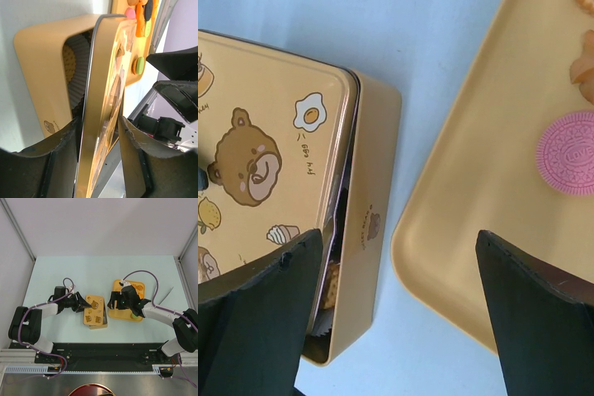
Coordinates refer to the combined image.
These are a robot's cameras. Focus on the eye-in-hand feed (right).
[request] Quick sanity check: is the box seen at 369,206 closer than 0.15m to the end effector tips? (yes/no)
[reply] yes
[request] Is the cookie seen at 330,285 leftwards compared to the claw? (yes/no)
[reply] yes
